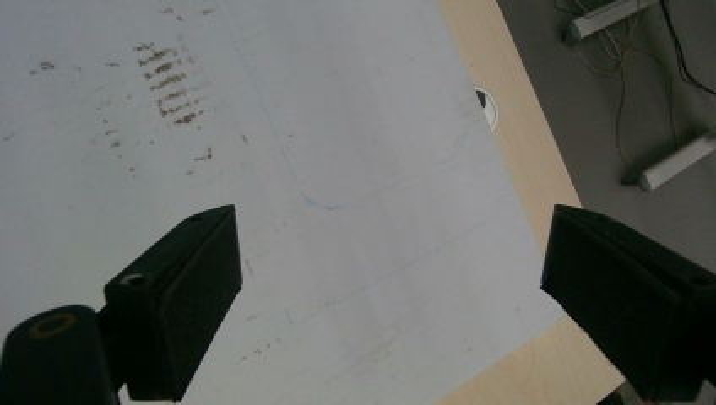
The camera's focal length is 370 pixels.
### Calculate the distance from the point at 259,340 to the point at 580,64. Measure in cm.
135.7 centimeters

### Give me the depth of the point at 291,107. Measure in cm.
31.7 centimeters

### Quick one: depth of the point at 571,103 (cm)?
119.3 centimeters

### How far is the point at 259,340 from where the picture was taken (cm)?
29.4 centimeters

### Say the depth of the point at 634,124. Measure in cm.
125.3 centimeters

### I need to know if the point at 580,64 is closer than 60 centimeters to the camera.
Nope

